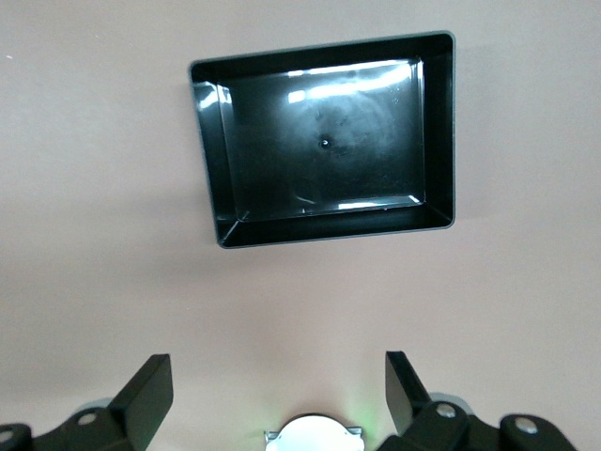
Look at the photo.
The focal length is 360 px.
Input: Need depth of pixel (66, 183) from the camera.
[A] 581mm
[B] 387mm
Output: A
Input: How far would I have to move to get from pixel (66, 183) to pixel (216, 92) in a straight line?
[A] 289mm
[B] 483mm
[C] 809mm
Output: A
Input: What's the camera depth reading for pixel (562, 389)?
[A] 1135mm
[B] 655mm
Output: B
Input: In terms of depth, which comes first from the camera: pixel (564, 74) or pixel (284, 384)?
[A] pixel (564, 74)
[B] pixel (284, 384)
Output: A
